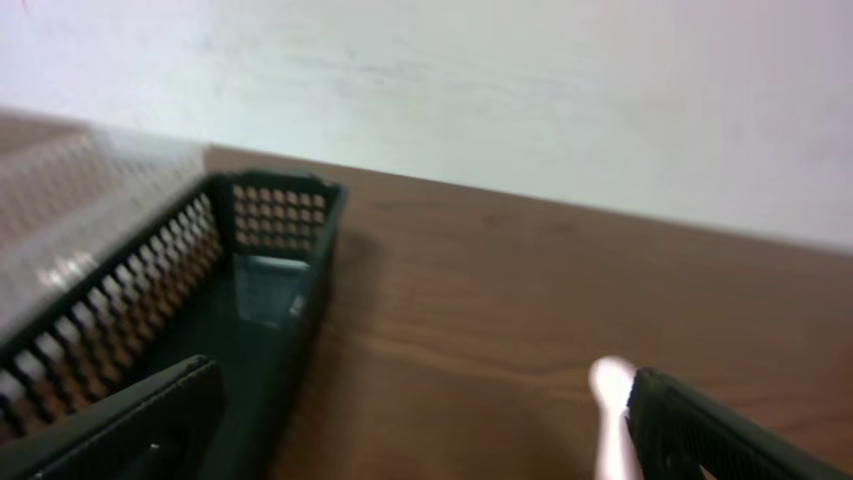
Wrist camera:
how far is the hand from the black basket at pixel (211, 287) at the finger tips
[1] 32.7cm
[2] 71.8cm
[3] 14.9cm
1

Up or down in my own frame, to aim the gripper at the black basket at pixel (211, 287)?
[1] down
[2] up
1

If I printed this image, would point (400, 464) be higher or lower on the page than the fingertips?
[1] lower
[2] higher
1

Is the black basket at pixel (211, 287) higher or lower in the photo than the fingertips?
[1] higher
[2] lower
1

